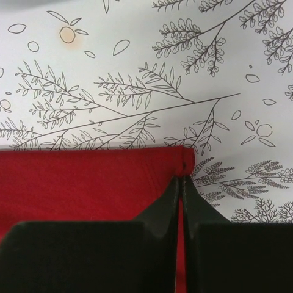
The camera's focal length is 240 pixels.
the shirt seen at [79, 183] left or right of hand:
Left.
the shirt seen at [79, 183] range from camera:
16.0 centimeters.
